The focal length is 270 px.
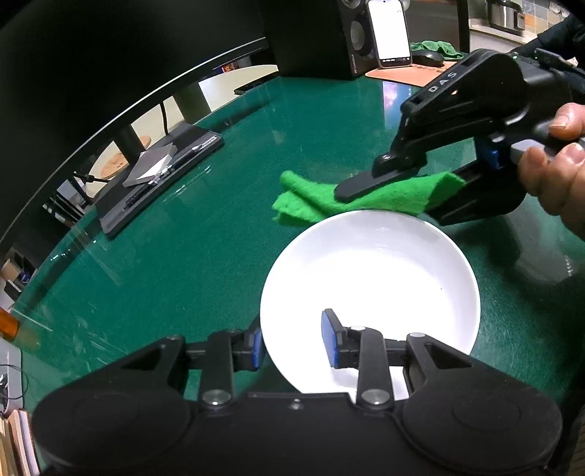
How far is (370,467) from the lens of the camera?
0.04 metres

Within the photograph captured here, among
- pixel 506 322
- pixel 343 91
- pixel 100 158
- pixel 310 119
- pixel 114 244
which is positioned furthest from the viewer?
pixel 100 158

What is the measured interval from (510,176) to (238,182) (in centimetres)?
27.5

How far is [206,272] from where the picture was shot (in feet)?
0.77

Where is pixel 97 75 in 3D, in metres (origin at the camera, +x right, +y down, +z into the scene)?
(-0.254, -0.227, 0.218)

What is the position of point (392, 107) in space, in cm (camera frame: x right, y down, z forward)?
(13.9, -21.3, 33.8)

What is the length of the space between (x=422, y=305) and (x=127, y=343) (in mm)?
248

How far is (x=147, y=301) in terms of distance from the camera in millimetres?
232

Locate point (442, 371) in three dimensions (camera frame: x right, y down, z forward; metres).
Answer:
(0.043, 0.035, 0.066)

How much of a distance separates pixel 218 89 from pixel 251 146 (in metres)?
0.61

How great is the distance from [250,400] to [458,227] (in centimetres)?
20.9

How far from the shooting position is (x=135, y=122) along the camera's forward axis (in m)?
0.85

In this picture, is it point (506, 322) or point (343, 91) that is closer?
point (506, 322)

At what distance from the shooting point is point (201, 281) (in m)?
0.23

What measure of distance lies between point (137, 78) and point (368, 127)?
0.32 m

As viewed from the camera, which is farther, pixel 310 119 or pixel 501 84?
pixel 310 119

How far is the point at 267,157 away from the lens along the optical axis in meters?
0.32

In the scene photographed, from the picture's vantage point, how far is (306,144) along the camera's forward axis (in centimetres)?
32.1

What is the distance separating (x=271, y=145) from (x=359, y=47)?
0.30 m

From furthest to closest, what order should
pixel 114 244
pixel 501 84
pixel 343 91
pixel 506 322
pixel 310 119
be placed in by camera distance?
pixel 343 91
pixel 310 119
pixel 114 244
pixel 506 322
pixel 501 84

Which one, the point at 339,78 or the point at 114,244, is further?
the point at 339,78

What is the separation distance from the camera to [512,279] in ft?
0.52

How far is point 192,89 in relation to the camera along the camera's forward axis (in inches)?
21.54
